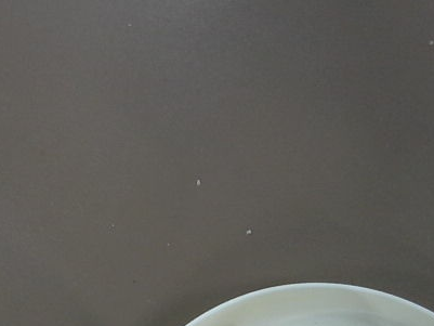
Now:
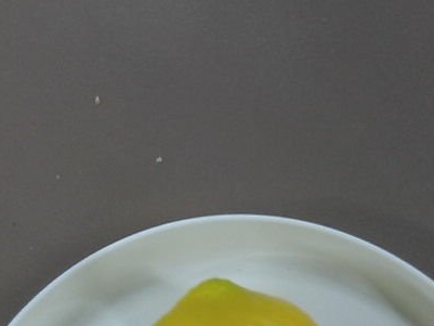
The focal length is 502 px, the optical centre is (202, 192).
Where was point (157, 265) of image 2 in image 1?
[252, 320]
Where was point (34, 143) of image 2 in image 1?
[148, 216]
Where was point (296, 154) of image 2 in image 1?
[361, 229]
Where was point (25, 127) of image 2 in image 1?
[141, 203]
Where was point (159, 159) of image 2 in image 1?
[249, 231]
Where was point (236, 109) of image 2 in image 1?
[311, 192]
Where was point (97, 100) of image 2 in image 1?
[198, 182]
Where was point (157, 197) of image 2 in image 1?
[248, 262]
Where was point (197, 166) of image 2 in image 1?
[280, 237]
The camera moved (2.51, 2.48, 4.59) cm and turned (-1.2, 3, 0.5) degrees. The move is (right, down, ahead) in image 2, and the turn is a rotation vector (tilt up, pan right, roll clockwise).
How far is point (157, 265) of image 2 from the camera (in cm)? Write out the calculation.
Match in image 1: (252, 320)
Lens distortion: small
Corrected for the turn = (252, 320) rotated by (1.2, -3, -0.5) degrees = (226, 308)
Shift in x = 226 - 157 = 69 px
Pixels from centre = 226 - 202 = 24 px
Depth = (focal length * move right - pixels from centre * move ahead) / shift = (502 * 2.51 - 24 * 4.59) / 69 = (1260.02 - 110.16) / 69 = 1149.86 / 69 = 16.7 cm
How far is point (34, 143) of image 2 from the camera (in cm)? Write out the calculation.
Match in image 1: (148, 216)
Lens distortion: small
Corrected for the turn = (148, 216) rotated by (1.2, -3, -0.5) degrees = (121, 206)
Shift in x = 121 - 34 = 87 px
Pixels from centre = 121 - 202 = -81 px
Depth = (focal length * move right - pixels from centre * move ahead) / shift = (502 * 2.51 - (-81) * 4.59) / 87 = (1260.02 - (-371.79)) / 87 = 1631.81 / 87 = 18.8 cm
